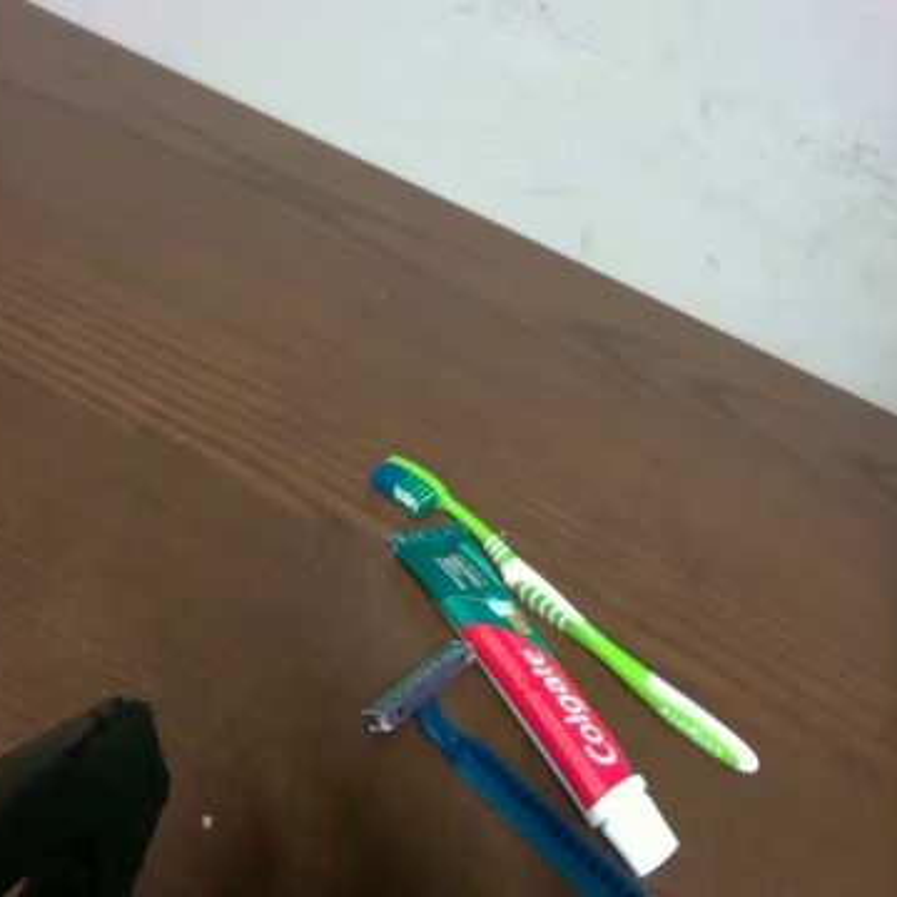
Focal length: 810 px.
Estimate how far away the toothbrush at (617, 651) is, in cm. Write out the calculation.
Actual size ≈ 18.3 cm
Edges: (383, 464), (757, 763)
Size in pixels = √((757 - 383)² + (763 - 464)²) = 479 px
Depth = focal length · actual size / size in pixels = 810 · 18.3 / 479 = 30.9 cm
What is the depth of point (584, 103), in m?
0.54
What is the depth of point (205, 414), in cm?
33.3
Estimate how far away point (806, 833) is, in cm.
28.4
